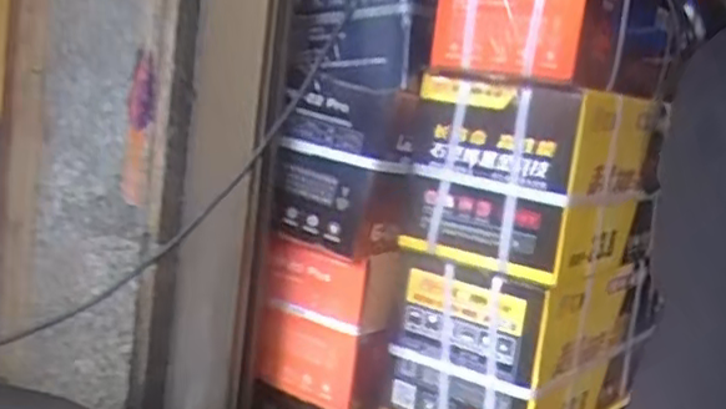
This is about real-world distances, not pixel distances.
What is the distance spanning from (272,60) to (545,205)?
0.389 m

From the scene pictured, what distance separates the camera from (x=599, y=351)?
96.3 centimetres

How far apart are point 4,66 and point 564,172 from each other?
667 mm

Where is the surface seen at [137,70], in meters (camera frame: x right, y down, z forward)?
(-0.252, -0.150, 0.869)

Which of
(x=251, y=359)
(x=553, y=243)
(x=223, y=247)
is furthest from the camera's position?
(x=251, y=359)

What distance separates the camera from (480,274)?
85.4 centimetres

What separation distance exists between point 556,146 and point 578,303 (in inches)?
7.73

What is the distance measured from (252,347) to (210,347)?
0.192 feet

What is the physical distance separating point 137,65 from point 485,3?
388 mm

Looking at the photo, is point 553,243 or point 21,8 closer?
point 553,243

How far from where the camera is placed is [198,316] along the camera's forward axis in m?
0.901

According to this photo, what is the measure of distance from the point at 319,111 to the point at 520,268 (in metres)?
0.282

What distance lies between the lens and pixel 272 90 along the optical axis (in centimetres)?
99.8

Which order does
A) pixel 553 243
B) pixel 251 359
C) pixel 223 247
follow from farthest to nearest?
1. pixel 251 359
2. pixel 223 247
3. pixel 553 243

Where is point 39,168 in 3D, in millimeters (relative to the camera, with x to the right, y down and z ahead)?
(-388, -43, 932)

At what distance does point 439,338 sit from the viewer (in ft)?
2.920

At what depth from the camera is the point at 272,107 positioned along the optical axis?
3.382 ft

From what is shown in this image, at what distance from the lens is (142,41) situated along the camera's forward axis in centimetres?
82.5

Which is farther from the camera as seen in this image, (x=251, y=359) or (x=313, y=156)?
(x=251, y=359)

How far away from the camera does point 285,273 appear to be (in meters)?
0.946

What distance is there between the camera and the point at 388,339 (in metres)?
0.941

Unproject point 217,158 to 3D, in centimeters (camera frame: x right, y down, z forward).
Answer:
(-19.0, -6.0, 101.7)
